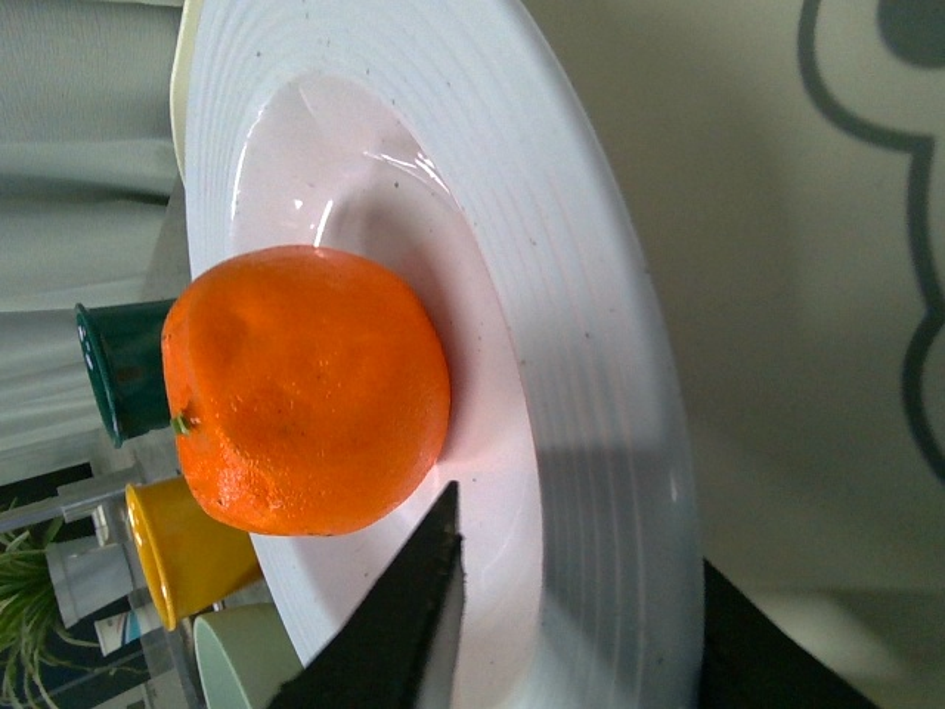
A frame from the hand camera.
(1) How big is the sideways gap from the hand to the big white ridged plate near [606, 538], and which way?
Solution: right: 0.4 inches
